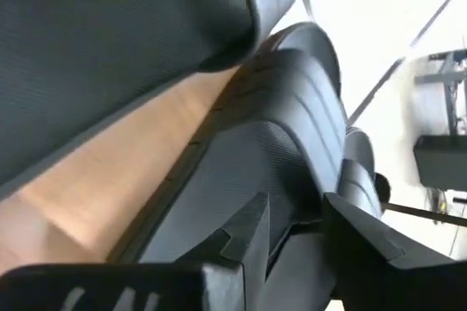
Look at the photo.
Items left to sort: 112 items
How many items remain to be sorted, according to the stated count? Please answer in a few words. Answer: 112 items remain
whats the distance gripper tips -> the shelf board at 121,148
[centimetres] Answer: 9.4cm.
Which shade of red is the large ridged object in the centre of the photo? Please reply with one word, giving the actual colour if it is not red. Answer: Black
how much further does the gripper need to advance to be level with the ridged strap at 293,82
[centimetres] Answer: 7.2cm.
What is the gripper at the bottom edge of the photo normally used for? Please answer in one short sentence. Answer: It is normally used for grasping and holding objects.
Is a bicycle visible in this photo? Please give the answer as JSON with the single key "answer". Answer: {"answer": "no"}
